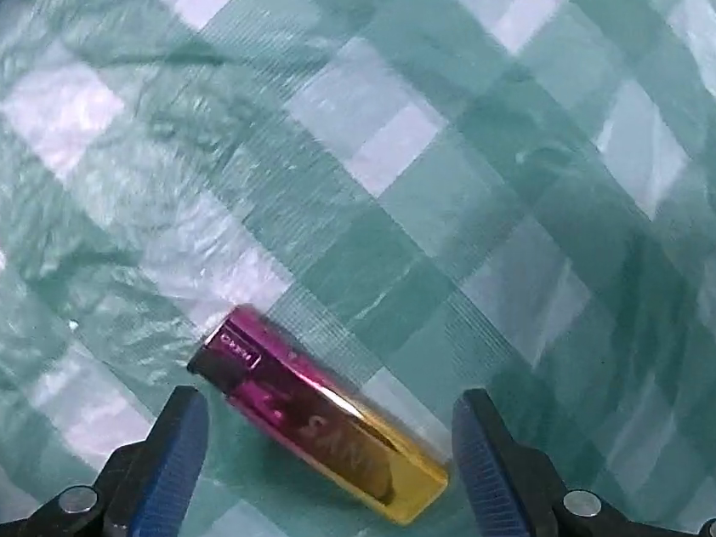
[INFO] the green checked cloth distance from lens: 13.7 centimetres
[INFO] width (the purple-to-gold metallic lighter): 2.2 centimetres
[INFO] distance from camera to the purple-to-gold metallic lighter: 13.5 centimetres
